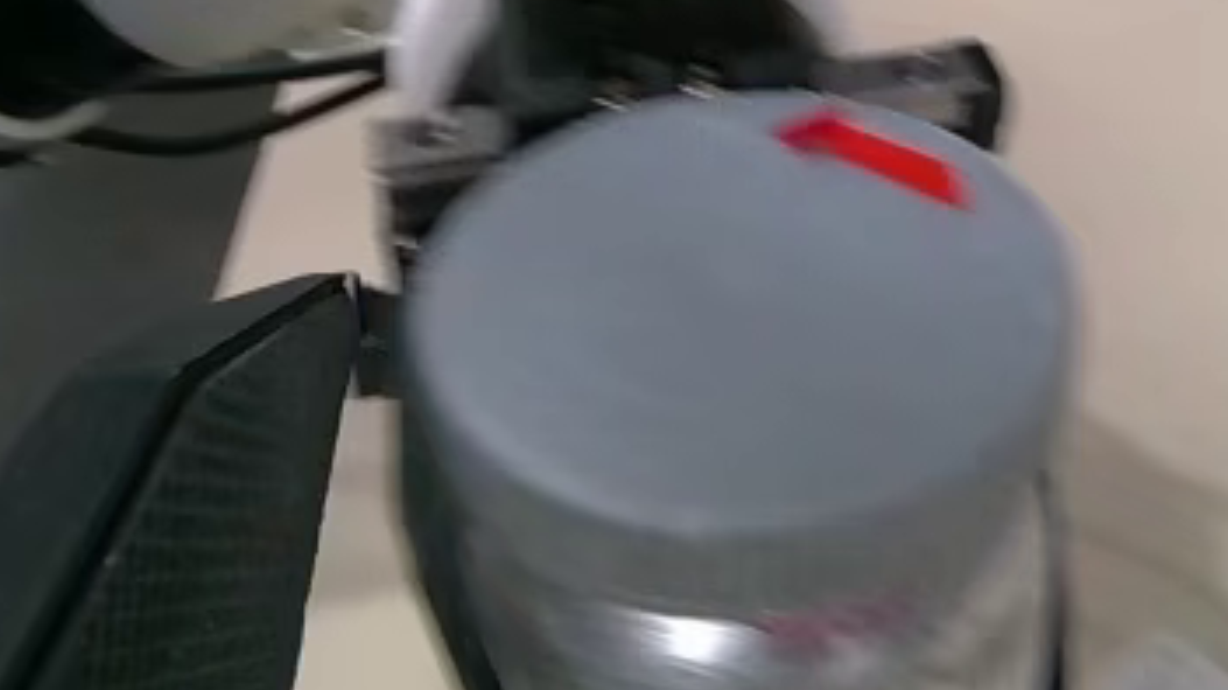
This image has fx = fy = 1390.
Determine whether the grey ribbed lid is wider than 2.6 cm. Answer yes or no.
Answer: yes
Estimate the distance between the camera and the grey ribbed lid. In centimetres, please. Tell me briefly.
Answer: The depth is 9.6 cm.
